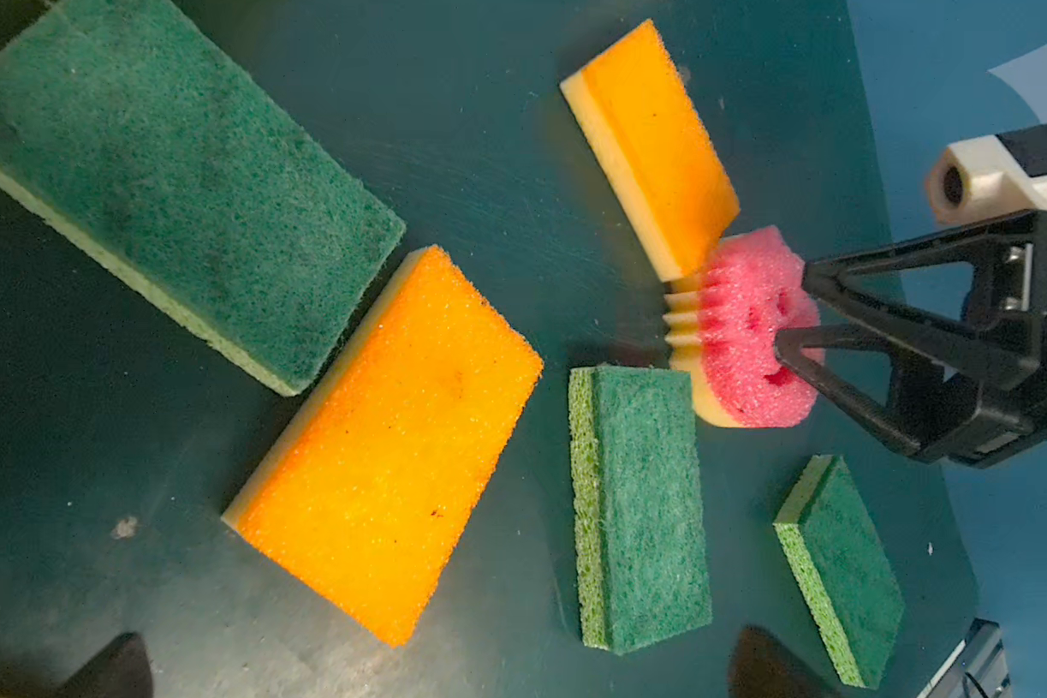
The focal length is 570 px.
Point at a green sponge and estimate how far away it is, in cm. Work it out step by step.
Position in the image: (111, 118)
Opposite edges: (106, 267), (250, 78)
Size in pixels = sqrt((250 - 106)^2 + (267 - 78)^2) = 238 px
Actual size: about 7.1 cm
Distance from the camera = focal length * actual size / size in pixels = 570 * 7.1 / 238 = 17.0 cm
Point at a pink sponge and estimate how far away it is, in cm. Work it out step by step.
Position in the image: (739, 301)
Opposite edges: (667, 335), (817, 323)
Size in pixels = sqrt((817 - 667)^2 + (335 - 323)^2) = 150 px
Actual size: about 7.8 cm
Distance from the camera = focal length * actual size / size in pixels = 570 * 7.8 / 150 = 29.6 cm
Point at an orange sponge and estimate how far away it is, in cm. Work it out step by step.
Position in the image: (625, 93)
Opposite edges: (604, 51), (709, 254)
Size in pixels = sqrt((709 - 604)^2 + (254 - 51)^2) = 229 px
Actual size: about 11.6 cm
Distance from the camera = focal length * actual size / size in pixels = 570 * 11.6 / 229 = 28.9 cm
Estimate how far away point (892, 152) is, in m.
0.542
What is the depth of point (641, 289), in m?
0.315
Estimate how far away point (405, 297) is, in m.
0.207
